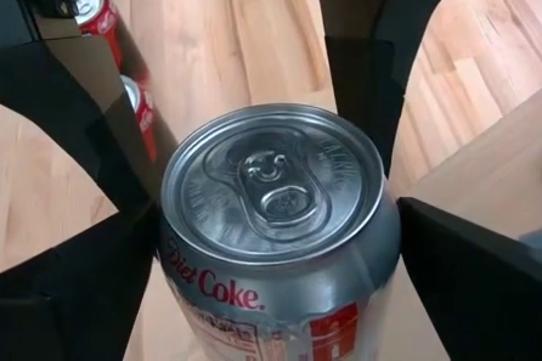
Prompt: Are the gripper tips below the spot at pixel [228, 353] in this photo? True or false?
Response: False.

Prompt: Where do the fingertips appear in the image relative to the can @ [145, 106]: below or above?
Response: Below.

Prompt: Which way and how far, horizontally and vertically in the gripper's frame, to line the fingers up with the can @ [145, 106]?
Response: Left: 90mm, then down: 27mm.

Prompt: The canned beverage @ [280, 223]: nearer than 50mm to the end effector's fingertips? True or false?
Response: True.

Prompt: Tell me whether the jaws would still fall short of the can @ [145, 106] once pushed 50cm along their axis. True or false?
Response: False.

